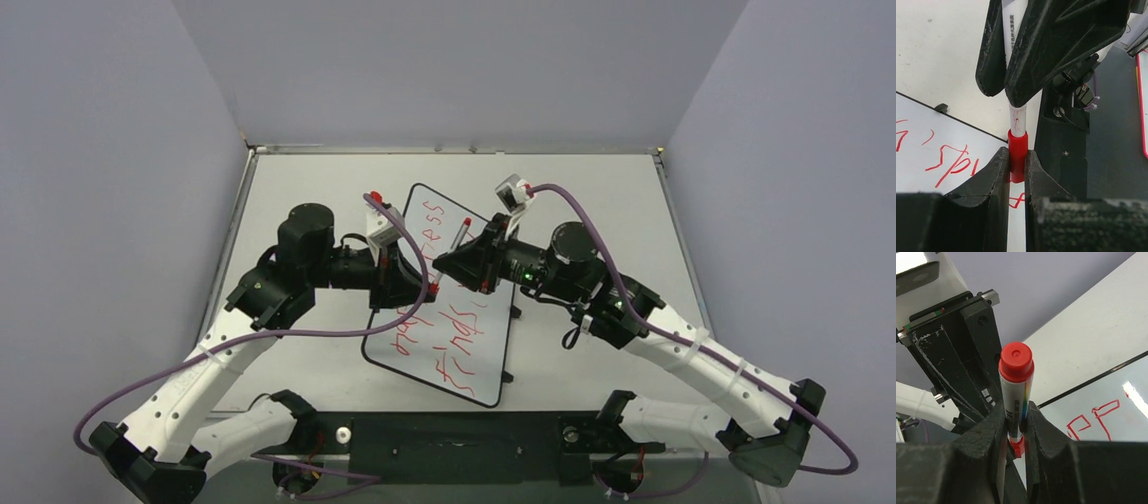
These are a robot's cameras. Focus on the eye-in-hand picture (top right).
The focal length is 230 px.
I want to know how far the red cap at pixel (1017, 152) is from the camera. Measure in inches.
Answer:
5.1 inches
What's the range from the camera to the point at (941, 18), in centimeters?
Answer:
58.2 centimeters
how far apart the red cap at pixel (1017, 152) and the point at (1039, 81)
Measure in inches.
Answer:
1.9 inches
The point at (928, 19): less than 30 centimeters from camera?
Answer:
nope
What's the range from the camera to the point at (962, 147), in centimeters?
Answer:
38.4 centimeters
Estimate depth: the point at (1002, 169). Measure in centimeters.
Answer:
10.8 centimeters
